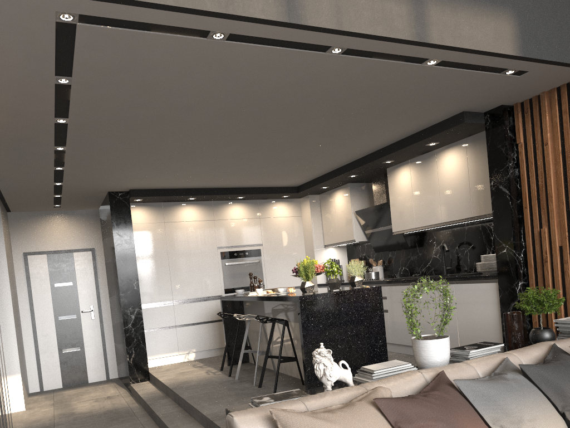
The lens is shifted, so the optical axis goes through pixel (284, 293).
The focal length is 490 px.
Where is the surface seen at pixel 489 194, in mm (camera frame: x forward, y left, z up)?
(4762, -1999, 963)

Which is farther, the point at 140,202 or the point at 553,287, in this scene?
the point at 140,202

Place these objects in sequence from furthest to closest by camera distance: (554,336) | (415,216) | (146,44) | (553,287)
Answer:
(415,216), (553,287), (554,336), (146,44)

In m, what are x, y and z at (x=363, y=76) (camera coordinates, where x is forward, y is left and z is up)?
(3.33, -0.54, 1.48)

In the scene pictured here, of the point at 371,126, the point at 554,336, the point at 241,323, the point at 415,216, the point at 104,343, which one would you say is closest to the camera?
the point at 554,336

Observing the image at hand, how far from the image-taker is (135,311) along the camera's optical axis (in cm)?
643

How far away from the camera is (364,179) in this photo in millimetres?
6723

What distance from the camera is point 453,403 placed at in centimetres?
206

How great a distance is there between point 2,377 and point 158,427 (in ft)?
8.32

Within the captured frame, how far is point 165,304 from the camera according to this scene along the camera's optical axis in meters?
6.93

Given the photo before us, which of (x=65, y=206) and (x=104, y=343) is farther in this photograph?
(x=104, y=343)

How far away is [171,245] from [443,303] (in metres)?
4.91

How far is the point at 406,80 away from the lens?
11.4 ft

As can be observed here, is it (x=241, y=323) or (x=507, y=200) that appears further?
(x=241, y=323)

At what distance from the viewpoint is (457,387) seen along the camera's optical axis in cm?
237

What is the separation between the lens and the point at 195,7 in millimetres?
2305

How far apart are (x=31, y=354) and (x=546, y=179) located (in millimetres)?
6917

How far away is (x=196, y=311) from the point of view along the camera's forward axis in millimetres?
7125

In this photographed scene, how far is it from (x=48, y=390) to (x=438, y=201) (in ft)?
19.6

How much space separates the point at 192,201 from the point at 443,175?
3585 mm

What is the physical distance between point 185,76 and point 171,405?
10.7 ft

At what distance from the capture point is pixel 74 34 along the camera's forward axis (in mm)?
2439

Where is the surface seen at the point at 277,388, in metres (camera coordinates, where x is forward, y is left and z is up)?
(4.81, 0.07, -0.94)
